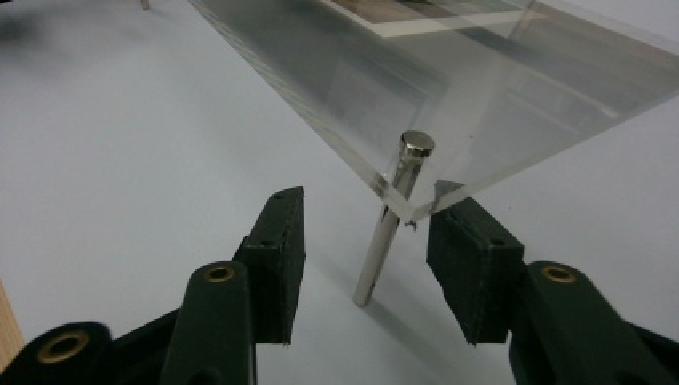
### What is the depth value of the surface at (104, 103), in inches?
Looking through the camera, the surface at (104, 103) is about 8.0 inches away.

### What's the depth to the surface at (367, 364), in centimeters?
The surface at (367, 364) is at a depth of 10.9 centimeters.

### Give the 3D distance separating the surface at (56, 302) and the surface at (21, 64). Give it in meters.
The segment joining the surface at (56, 302) and the surface at (21, 64) has a length of 0.201 meters.

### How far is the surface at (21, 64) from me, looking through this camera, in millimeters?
The camera sees the surface at (21, 64) at a depth of 236 millimeters.

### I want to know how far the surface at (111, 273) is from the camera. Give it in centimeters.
The distance from the camera to the surface at (111, 273) is 13.4 centimeters.

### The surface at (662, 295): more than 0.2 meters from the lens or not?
No.

